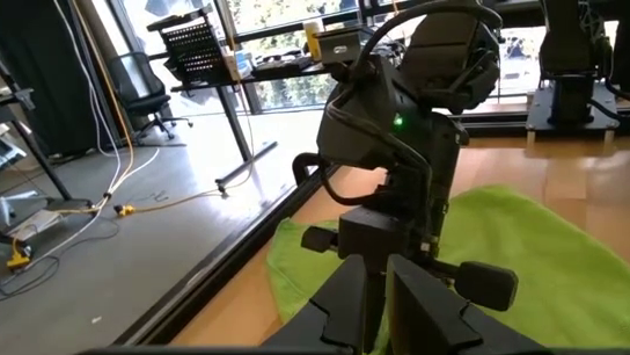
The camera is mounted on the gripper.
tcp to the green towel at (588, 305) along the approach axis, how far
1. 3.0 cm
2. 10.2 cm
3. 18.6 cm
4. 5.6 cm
3
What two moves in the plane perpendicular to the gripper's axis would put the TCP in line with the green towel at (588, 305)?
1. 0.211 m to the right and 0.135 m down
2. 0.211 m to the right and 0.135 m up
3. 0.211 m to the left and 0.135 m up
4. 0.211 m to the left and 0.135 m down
1
